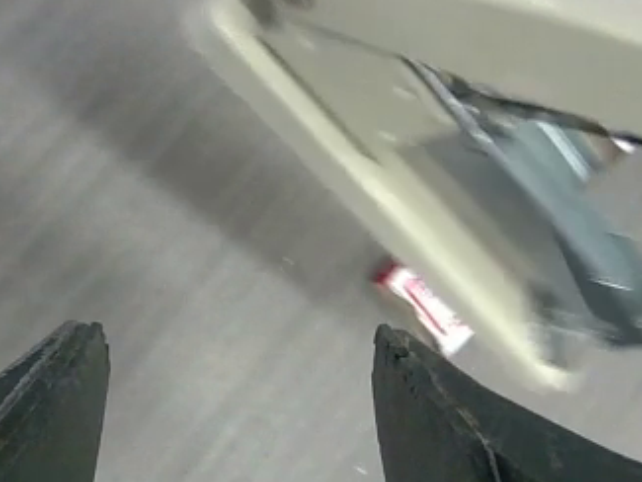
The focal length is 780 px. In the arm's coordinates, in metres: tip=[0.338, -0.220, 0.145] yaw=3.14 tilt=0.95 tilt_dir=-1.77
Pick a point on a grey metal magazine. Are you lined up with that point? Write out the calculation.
Grey metal magazine: pixel (563, 206)
Going straight down, the gripper lands at: (142, 315)
Offset right in the picture ≈ 0.062 m
Offset up in the picture ≈ 0.026 m
Picture right, in the arm's axes = (cos(yaw), sin(yaw)) = (cos(3.14), sin(3.14)) = (-1.000, 0.002)
Picture up, in the arm's axes = (-sin(yaw), cos(yaw)) = (-0.002, -1.000)
Move = offset right * picture right + offset up * picture up = 0.062 * (-1.000, 0.002) + 0.026 * (-0.002, -1.000) = (-0.062, -0.026) m
New position = tip + move = (0.338, -0.220) + (-0.062, -0.026) = (0.276, -0.246) m
Length of the move = sqrt((-0.062)^2 + (-0.026)^2) = 0.067 m
Lined up (within 0.02 m)? 0.067 >= 0.02, so no
